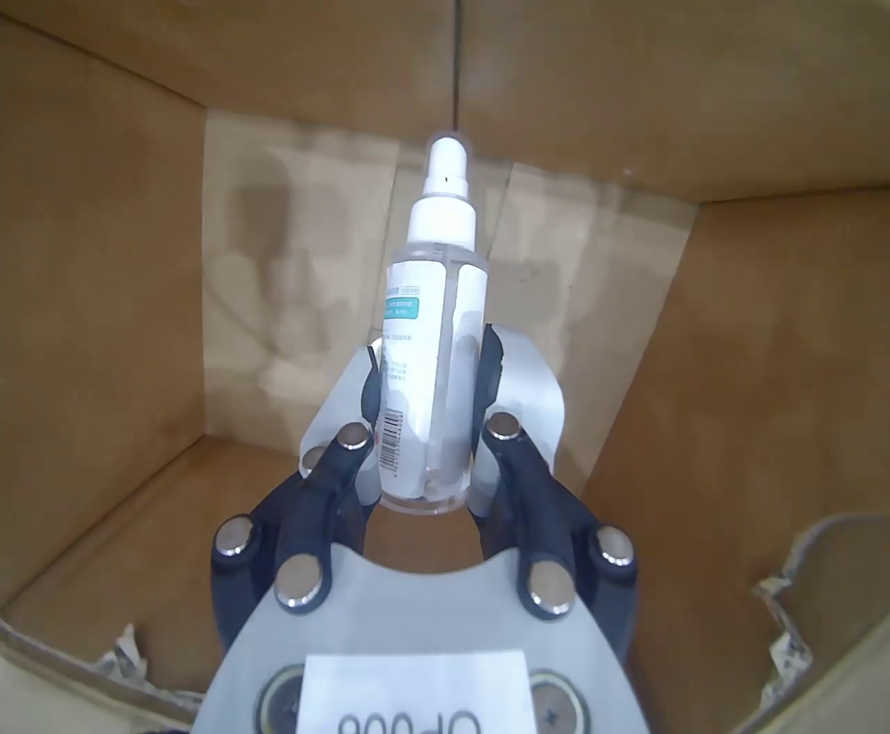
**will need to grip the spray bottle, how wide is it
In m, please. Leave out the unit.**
0.036

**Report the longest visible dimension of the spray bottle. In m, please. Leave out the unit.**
0.138

